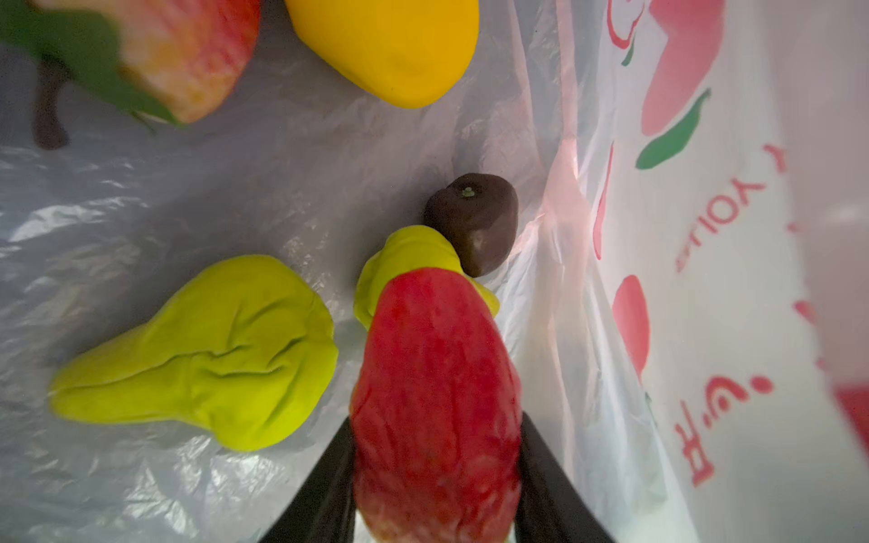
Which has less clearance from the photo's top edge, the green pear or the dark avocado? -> the dark avocado
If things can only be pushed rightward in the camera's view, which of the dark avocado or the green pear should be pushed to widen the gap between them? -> the dark avocado
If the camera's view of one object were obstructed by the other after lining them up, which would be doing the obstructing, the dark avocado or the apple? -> the apple
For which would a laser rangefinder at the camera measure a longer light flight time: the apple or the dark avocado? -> the dark avocado
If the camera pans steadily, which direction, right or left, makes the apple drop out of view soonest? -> right
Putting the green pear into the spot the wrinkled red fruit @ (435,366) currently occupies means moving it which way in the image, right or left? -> right
